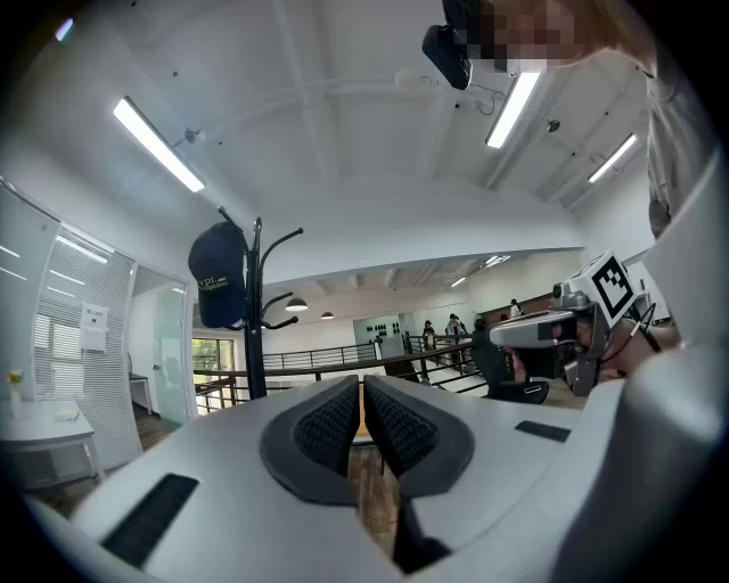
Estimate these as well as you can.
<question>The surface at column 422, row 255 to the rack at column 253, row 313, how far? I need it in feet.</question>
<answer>Roughly 6.9 feet.</answer>
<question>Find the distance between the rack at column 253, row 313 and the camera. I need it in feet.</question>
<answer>It's 1.5 feet away.</answer>
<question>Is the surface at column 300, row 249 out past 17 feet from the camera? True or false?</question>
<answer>False</answer>
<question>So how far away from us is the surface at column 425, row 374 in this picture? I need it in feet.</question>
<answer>About 6.0 feet.</answer>
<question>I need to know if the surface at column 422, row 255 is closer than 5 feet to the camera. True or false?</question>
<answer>False</answer>
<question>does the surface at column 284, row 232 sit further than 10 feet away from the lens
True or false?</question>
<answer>False</answer>
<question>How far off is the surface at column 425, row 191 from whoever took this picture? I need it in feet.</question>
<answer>It's 8.1 feet away.</answer>
